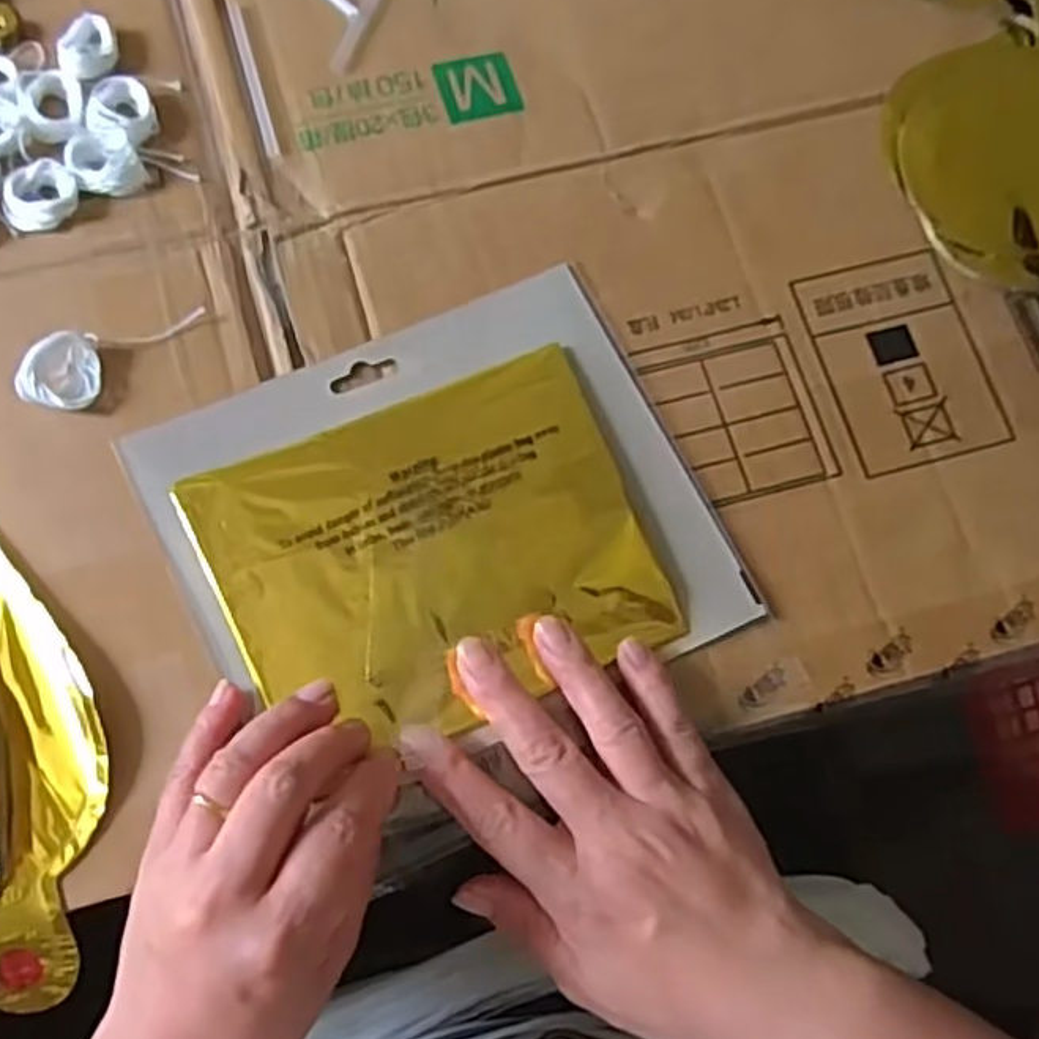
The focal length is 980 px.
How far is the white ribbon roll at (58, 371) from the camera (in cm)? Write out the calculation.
Edge pixels: (13, 376), (104, 375)
Physical span ≈ 3.4 cm
Span in the image = sqrt((104 - 13)^2 + (376 - 375)^2) = 91 px
Distance from the camera = focal length * physical span / span in the image = 980 * 3.4 / 91 = 36.6 cm
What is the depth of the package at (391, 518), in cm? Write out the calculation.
Edge pixels: (200, 625), (671, 439)
Physical span ≈ 19.2 cm
Span in the image = sqrt((671 - 200)^2 + (625 - 439)^2) = 506 px
Distance from the camera = focal length * physical span / span in the image = 980 * 19.2 / 506 = 37.2 cm
